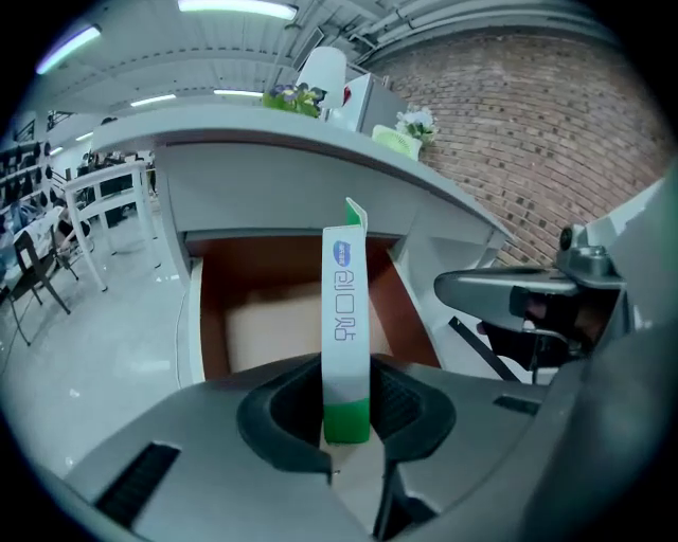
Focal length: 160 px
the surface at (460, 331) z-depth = 94 cm
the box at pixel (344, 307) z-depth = 8 cm
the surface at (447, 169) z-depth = 93 cm
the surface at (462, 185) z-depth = 88 cm
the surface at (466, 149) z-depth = 77 cm
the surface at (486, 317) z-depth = 9 cm
